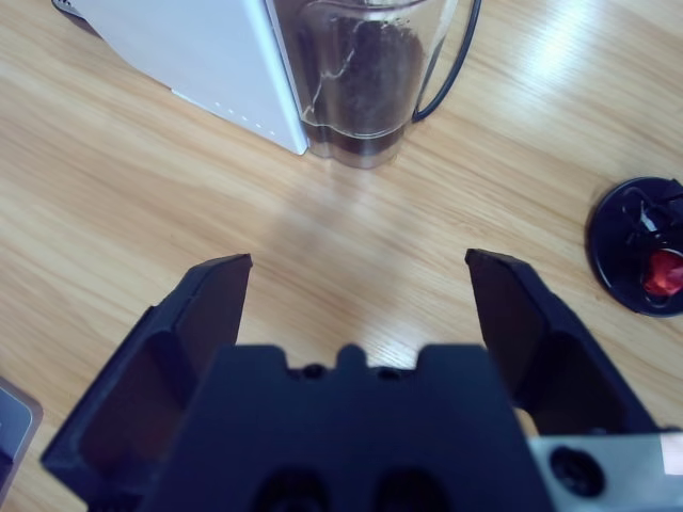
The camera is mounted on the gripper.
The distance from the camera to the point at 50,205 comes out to 25.0 cm.
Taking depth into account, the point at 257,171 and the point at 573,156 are 25.4 cm apart.
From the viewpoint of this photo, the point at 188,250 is 24.7 cm away.
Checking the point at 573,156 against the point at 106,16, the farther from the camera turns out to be the point at 573,156.
